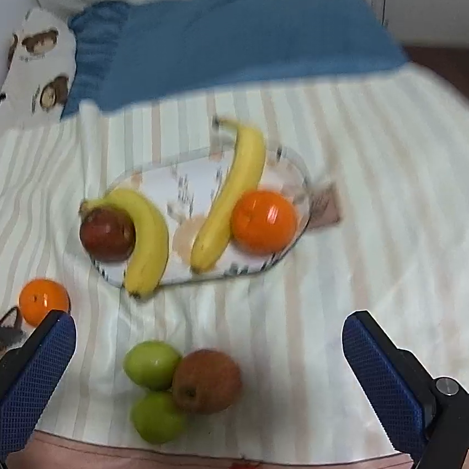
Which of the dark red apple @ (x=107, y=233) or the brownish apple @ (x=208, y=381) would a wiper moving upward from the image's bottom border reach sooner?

the brownish apple

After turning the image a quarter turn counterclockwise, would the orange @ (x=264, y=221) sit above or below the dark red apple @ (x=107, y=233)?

above

